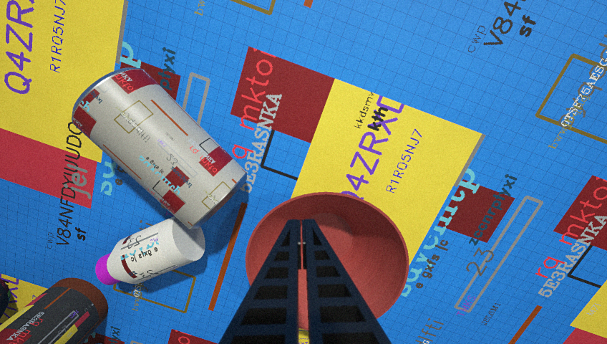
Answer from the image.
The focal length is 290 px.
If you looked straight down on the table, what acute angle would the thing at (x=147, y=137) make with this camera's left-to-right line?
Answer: 47°.
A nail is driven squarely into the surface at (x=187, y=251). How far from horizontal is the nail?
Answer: 0°.
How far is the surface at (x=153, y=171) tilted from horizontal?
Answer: 2°.
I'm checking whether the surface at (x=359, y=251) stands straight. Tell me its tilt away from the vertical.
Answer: 41°.
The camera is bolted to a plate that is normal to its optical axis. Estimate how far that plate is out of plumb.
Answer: 72°.
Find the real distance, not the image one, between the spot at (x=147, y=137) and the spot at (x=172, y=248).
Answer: 10 centimetres.
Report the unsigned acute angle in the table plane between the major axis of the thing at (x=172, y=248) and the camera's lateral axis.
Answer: 25°.
